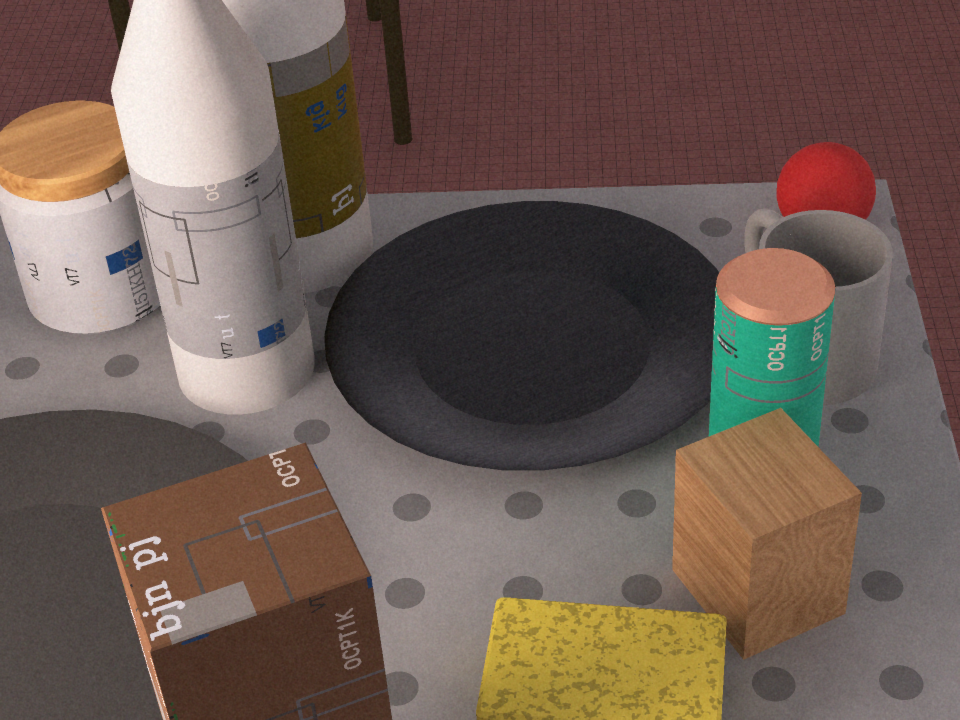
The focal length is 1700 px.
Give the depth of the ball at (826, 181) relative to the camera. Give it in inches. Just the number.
37.7

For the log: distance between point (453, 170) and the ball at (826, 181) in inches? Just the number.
63.6

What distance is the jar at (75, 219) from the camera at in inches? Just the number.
35.8

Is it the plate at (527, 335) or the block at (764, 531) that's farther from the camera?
plate

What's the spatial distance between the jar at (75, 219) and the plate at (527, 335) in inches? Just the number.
10.0

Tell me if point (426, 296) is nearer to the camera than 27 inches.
no

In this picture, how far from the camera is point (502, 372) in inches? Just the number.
36.2

